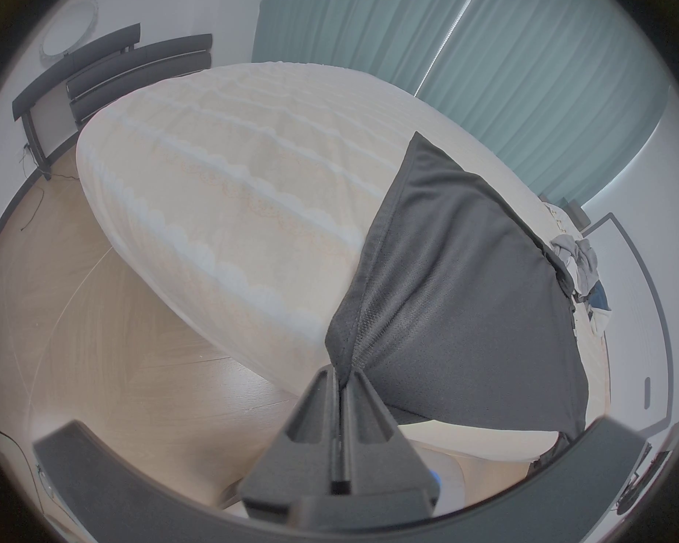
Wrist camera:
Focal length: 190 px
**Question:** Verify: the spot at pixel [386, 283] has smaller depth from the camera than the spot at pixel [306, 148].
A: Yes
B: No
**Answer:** A

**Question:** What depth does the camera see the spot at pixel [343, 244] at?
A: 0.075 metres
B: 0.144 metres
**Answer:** B

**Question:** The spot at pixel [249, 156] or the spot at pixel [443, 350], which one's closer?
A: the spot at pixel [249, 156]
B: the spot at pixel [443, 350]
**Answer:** B

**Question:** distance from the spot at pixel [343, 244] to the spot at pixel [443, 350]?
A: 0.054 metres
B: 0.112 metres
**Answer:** B

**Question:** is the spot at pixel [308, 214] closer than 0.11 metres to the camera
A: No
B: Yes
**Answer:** A

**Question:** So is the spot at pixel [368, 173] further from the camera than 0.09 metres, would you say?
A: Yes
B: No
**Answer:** A

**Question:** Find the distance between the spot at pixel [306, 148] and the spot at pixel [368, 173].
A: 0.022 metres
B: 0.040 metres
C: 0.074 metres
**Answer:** C

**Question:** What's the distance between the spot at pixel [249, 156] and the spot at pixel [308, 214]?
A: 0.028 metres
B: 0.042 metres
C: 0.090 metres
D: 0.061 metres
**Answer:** C

